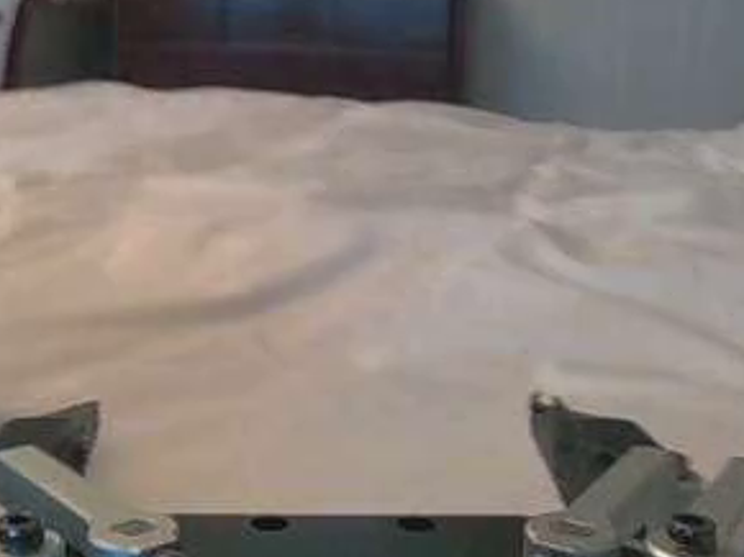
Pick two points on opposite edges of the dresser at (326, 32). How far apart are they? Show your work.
True size ~ 112.6 cm
Edge pixels: (115, 27), (464, 36)
Size in pixels = sqrt((464 - 115)**2 + (36 - 27)**2) = 349 px
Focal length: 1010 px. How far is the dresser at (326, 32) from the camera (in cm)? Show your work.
Depth = focal length * true size / size in pixels = 1010 * 112.6 / 349 = 325.9 cm
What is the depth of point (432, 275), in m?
0.588
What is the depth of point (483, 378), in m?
0.459
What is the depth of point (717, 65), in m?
3.283
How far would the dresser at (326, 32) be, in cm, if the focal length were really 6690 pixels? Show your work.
Depth = focal length * true size / size in pixels = 6690 * 112.6 / 349 = 2158.4 cm
